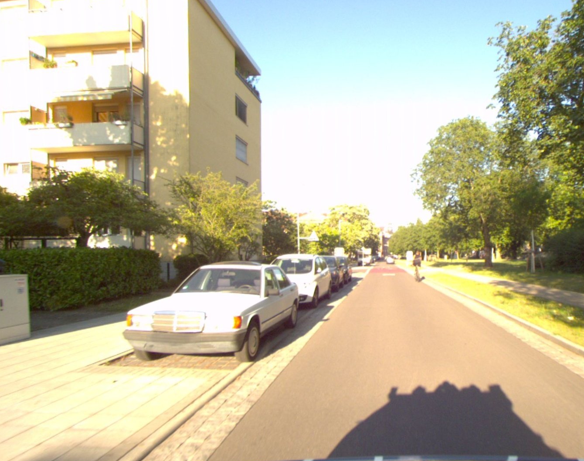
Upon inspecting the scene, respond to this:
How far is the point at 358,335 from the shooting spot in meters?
7.90

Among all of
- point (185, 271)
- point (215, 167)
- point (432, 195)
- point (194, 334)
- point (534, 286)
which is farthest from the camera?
point (432, 195)

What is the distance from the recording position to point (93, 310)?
39.3 feet

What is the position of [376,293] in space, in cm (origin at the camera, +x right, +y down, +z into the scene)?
(378, 269, 1656)

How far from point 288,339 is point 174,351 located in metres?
3.10

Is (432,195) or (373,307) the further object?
(432,195)

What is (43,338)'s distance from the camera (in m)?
8.53

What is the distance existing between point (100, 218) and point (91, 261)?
1.16m

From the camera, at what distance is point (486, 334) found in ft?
23.8

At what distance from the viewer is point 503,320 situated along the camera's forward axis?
8.59m

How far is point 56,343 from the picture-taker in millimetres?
7988

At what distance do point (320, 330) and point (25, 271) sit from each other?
7494 millimetres

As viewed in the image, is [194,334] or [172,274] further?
[172,274]

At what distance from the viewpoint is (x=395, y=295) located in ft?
48.3

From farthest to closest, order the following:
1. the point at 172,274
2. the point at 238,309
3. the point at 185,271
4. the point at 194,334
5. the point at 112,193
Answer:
the point at 172,274, the point at 185,271, the point at 112,193, the point at 238,309, the point at 194,334

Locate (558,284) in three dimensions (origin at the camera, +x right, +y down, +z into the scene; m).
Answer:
(11.16, 2.19, 14.50)

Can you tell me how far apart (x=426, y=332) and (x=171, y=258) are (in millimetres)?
16576

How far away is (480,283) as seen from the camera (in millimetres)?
17644

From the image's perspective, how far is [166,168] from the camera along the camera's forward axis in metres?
22.2

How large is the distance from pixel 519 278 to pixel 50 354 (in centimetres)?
1937

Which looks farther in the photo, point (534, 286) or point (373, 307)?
point (534, 286)

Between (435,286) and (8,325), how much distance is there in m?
16.5

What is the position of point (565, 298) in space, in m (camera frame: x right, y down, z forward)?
(8.57, 2.09, 10.75)
